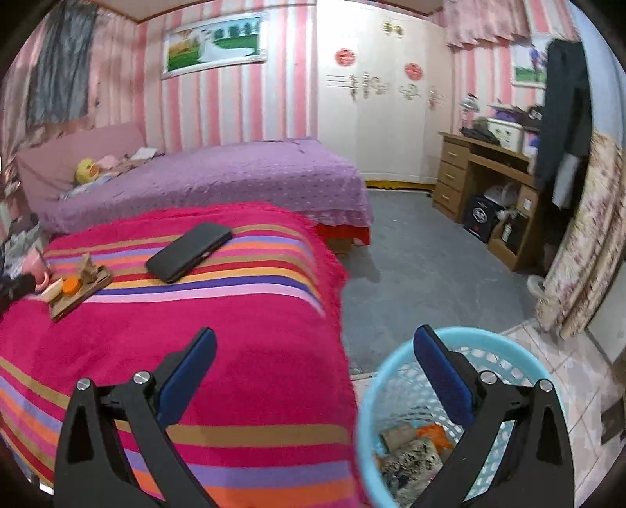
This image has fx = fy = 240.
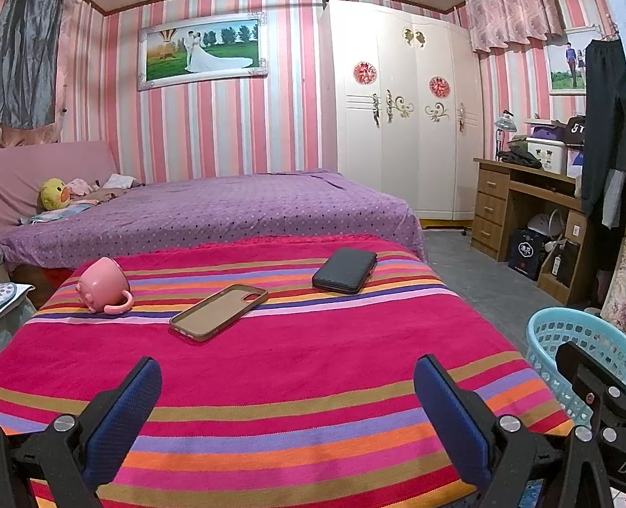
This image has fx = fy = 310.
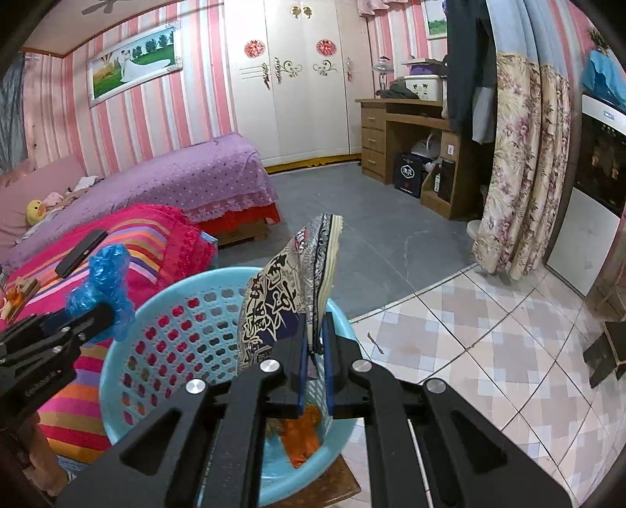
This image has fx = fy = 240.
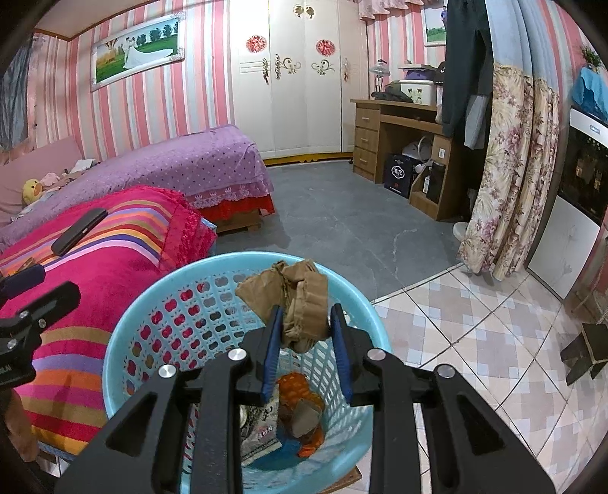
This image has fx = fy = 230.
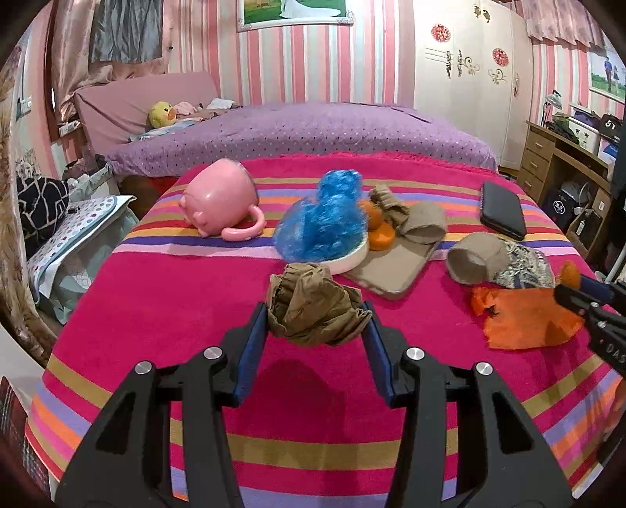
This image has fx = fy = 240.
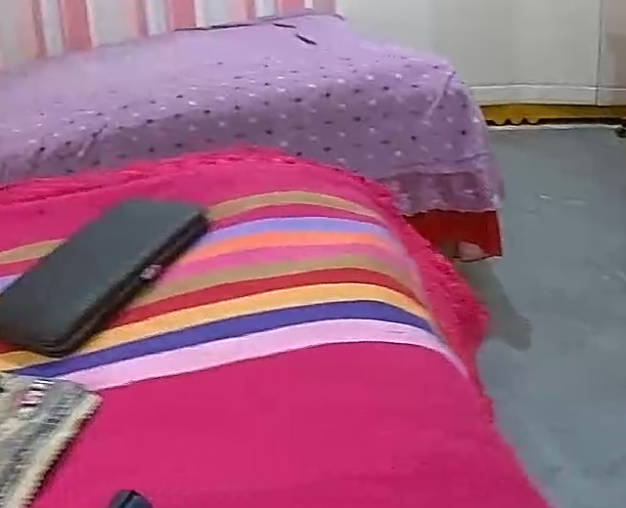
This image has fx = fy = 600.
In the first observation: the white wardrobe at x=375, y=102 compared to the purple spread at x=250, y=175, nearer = purple spread
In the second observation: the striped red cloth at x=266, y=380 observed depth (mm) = 296
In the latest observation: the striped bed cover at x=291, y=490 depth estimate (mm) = 203
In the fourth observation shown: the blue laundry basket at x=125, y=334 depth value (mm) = 166
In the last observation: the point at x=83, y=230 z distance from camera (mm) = 387
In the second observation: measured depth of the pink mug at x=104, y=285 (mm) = 392
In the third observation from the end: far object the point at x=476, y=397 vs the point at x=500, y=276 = point at x=500, y=276
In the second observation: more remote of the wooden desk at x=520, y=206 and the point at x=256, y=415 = wooden desk at x=520, y=206
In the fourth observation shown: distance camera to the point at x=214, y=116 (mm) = 2421
